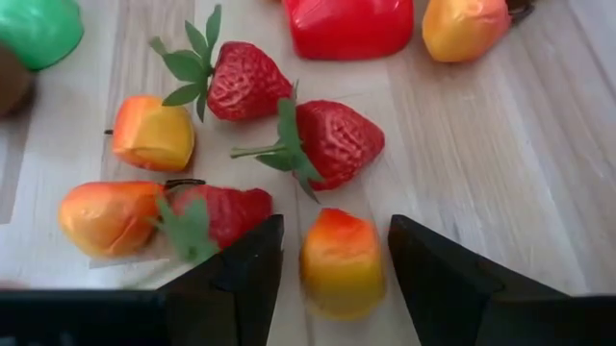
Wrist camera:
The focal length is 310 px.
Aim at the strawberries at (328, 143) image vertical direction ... up
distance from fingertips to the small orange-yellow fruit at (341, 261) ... 1 in
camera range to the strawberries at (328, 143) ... 4 in
